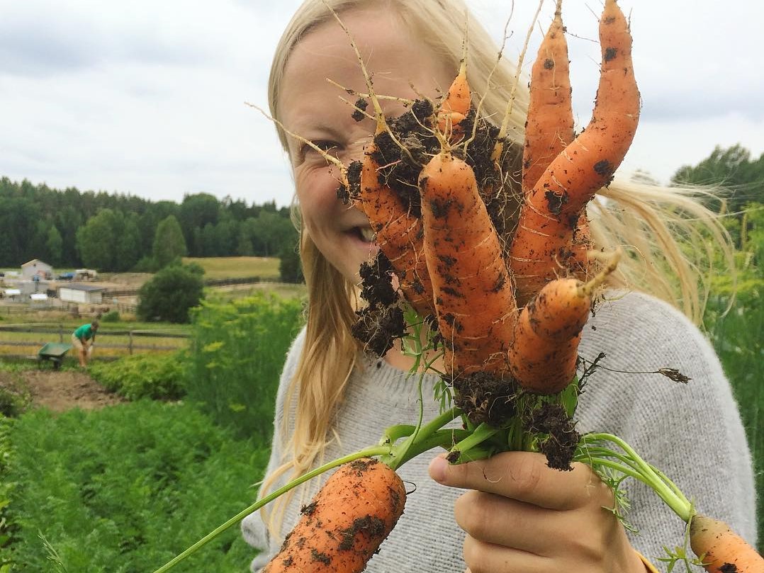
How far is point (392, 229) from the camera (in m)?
0.91
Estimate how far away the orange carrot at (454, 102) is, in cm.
95.5
